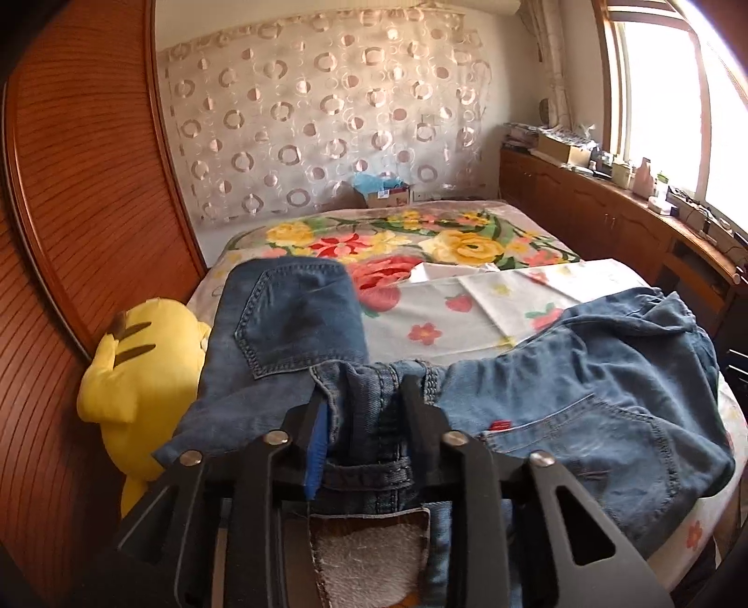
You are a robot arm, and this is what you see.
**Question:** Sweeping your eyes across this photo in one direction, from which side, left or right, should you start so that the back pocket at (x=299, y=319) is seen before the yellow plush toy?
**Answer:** Right.

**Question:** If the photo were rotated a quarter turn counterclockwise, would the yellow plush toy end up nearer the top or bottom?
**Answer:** Bottom.

